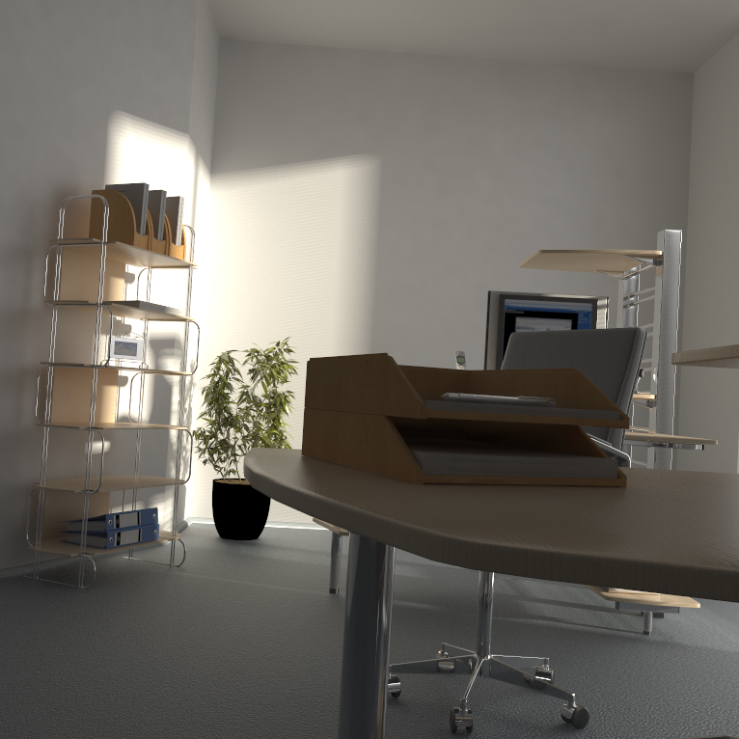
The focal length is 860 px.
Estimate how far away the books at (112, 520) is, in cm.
368.5
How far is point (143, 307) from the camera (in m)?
3.790
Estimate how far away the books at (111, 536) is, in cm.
367.8
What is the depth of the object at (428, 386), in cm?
92.3
